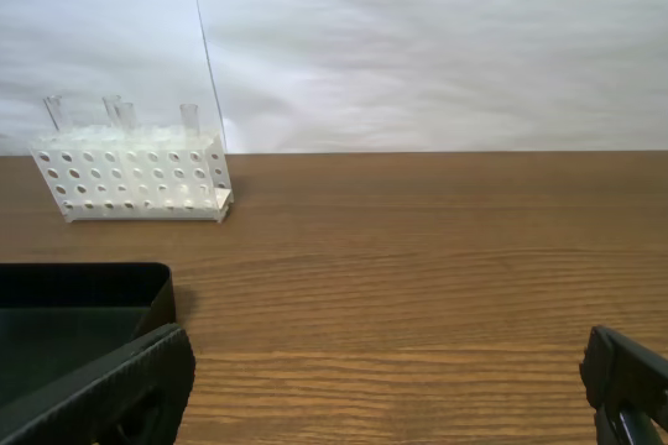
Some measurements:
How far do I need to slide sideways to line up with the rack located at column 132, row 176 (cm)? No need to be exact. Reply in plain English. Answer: 29 cm to the left to line up with the rack located at column 132, row 176.
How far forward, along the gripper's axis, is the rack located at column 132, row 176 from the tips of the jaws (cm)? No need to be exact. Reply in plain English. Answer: Roughly 30 cm ahead of the tips.
